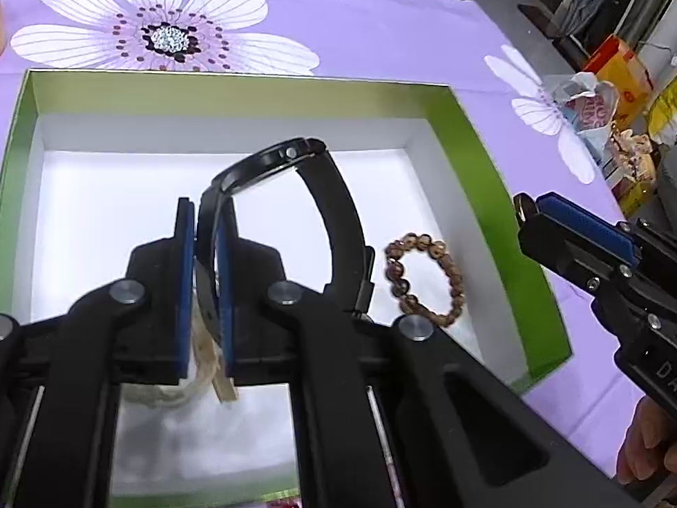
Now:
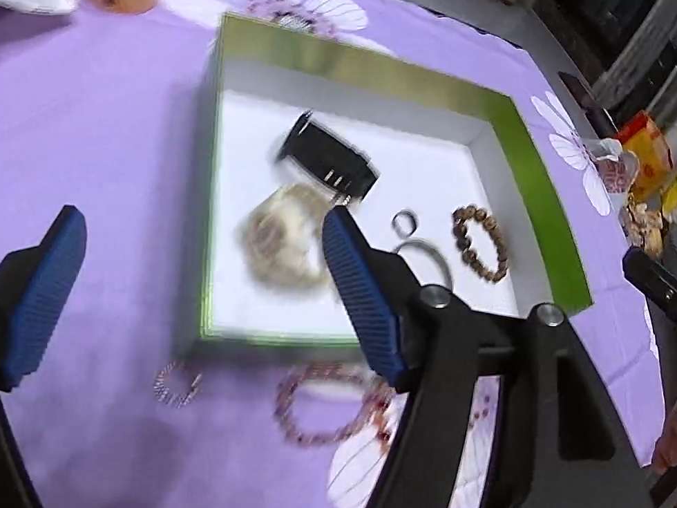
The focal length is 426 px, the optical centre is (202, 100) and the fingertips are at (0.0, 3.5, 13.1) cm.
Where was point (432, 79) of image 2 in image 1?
[340, 87]
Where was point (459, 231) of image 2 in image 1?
[393, 273]
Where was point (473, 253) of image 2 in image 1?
[413, 298]
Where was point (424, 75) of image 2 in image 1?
[328, 85]
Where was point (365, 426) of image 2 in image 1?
out of view
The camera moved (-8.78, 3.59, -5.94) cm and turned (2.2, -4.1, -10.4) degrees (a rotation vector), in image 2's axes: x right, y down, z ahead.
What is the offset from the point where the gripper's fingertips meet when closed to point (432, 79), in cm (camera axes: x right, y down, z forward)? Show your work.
In image 1: (340, 87)
Lens distortion: too large to triangulate
Depth ~ 30.5 cm
Right of the camera ~ 18.5 cm
Down from the camera ~ -1.7 cm
Offset = (right, down, depth) - fingertips = (18.5, -1.7, 30.5) - (0.0, 3.5, 13.1) = (18.5, -5.2, 17.4) cm
Between the fingers? no
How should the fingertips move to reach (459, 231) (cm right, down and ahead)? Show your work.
In image 1: (393, 273)
Lens distortion: noticeable, but triangulation still works here
With the camera's turn undone = (393, 273) rotated by (-2.2, 4.1, 10.4) degrees = (396, 335)
Disparity in y = 335 - 231 = 104 px
Pixels from centre = 335 - 100 = 235 px
Depth = (focal length * move down - pixels from centre * move ahead) / disparity = (426 * 3.59 - 235 * (-5.94)) / 104 = (1529.34 - (-1395.9)) / 104 = 2925.24 / 104 = 28.1 cm
Right of the camera ~ 20.4 cm
Down from the camera ~ 10.4 cm
Offset = (right, down, depth) - fingertips = (20.4, 10.4, 28.1) - (0.0, 3.5, 13.1) = (20.4, 6.9, 15.0) cm
Between the fingers? no
